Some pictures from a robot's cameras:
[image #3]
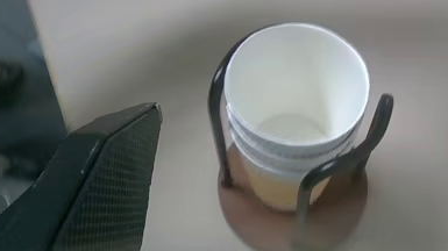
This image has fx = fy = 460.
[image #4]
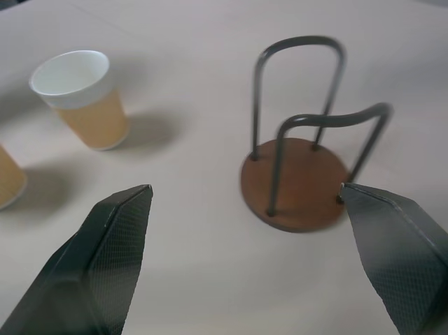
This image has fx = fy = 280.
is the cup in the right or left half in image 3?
right
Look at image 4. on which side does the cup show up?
left
